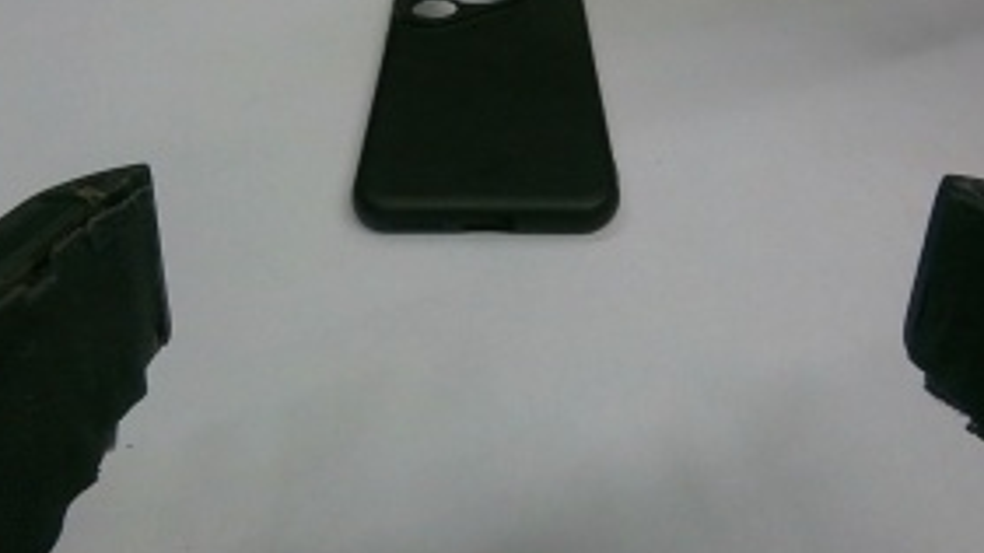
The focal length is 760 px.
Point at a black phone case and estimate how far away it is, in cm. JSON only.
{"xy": [488, 159], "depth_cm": 23.1}
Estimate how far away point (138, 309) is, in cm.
8.4
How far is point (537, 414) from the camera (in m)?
0.174
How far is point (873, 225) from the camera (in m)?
0.219
